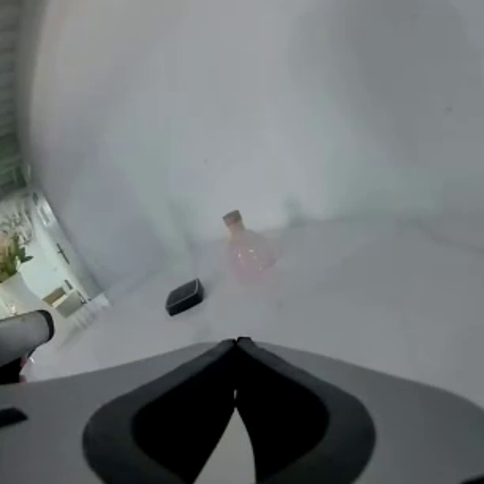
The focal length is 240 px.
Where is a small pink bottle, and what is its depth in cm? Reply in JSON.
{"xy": [249, 253], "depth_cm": 37.7}
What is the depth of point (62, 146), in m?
1.17
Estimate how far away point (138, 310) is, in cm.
46.5
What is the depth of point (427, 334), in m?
0.15
